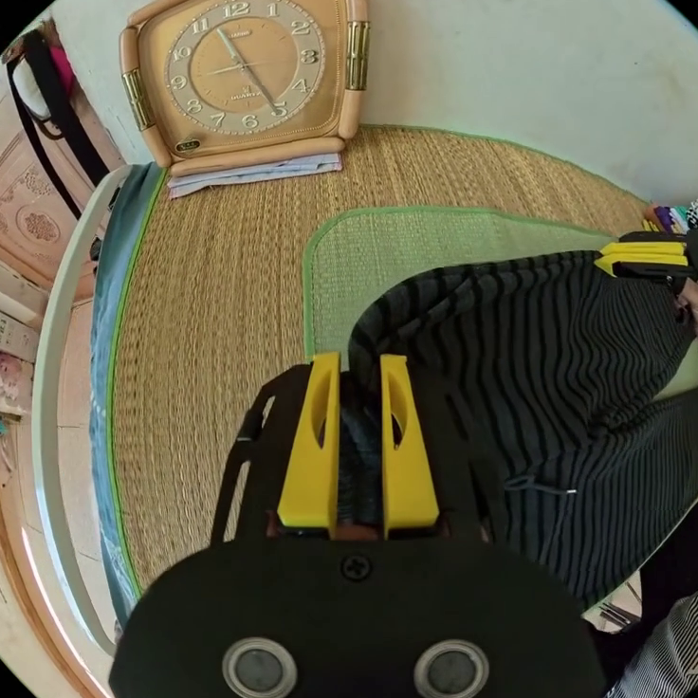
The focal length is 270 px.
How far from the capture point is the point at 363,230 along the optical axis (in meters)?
0.38

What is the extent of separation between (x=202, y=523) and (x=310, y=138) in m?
0.61

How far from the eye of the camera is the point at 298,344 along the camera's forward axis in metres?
0.33

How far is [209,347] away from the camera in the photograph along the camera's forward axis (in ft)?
1.05

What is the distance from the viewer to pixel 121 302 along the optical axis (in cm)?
32.9

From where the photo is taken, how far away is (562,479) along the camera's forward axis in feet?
0.84

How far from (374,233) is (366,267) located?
0.06m

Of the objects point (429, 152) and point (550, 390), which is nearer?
point (550, 390)

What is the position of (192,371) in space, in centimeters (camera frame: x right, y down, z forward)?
(-20.5, 2.6, 31.1)

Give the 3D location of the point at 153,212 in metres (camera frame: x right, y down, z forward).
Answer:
(-0.363, -0.258, 0.380)

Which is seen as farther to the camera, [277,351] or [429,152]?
[429,152]

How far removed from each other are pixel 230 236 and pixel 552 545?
654 millimetres

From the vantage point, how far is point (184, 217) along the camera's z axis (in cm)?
38.0

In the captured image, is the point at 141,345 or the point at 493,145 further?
the point at 493,145

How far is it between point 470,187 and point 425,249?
19.6 cm

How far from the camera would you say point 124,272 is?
34.3 centimetres

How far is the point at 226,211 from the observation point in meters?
0.39

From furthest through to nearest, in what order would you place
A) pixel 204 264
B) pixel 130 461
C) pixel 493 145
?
1. pixel 493 145
2. pixel 204 264
3. pixel 130 461

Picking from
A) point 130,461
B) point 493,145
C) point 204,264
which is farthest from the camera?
point 493,145

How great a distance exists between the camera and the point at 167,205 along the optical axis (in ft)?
1.27

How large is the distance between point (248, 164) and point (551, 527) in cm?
74.2

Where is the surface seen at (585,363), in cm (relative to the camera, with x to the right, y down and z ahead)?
(37.9, 1.7, 32.4)

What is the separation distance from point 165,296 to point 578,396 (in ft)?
2.06
